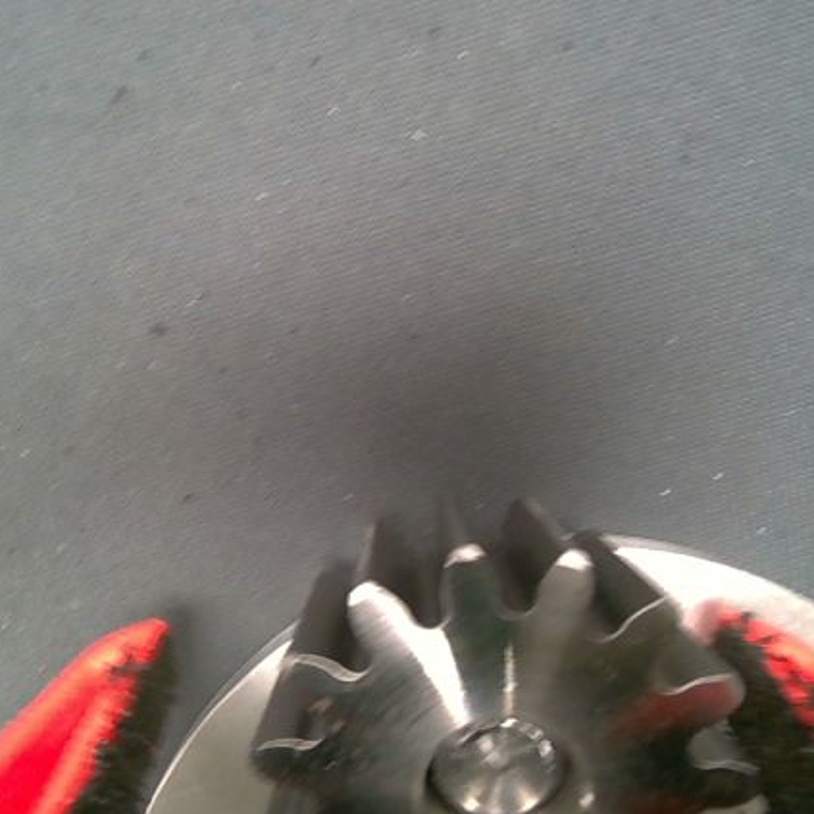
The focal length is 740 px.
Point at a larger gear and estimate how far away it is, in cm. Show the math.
Pixel: (497, 741)
Endpoints: (266, 713), (728, 713)
Apparent span = 728 - 266 = 462 px
Actual span: about 4.5 cm
Depth = focal length * actual span / apparent span = 740 * 4.5 / 462 = 7.2 cm
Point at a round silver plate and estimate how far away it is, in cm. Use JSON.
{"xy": [218, 807], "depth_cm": 10.9}
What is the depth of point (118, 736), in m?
0.081
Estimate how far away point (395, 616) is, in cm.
7.1
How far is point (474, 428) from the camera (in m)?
0.107
